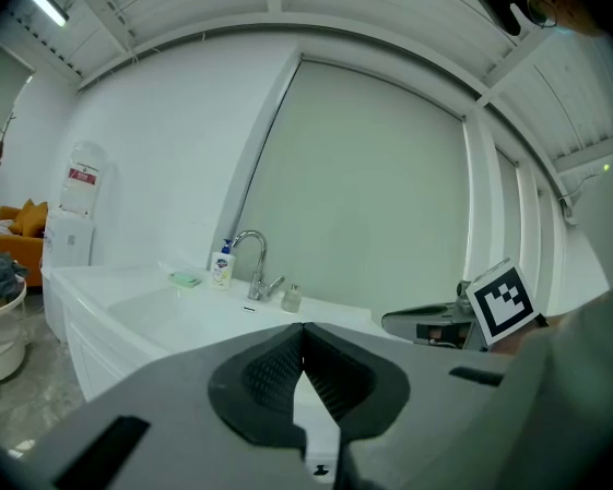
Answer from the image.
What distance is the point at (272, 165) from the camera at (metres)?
0.867 m
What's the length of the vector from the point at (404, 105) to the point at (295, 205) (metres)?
1.238 m
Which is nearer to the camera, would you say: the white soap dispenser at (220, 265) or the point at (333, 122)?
the white soap dispenser at (220, 265)
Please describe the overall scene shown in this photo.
The photo shows an indoor room with pale walls and a white sink fitted with a curved metal tap, with toiletry items placed around it. Gripper jaws occupy the foreground, and another device bearing a black-and-white square marker is visible on the right. A water dispenser and part of a seating area can be seen on the left.
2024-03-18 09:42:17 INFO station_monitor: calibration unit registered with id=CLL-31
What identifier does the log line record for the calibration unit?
The identifier is CLL-31.
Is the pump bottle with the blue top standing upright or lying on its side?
The bottle is standing upright.
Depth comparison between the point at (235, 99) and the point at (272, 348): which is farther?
the point at (235, 99)
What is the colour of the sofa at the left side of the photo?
The sofa is orange.
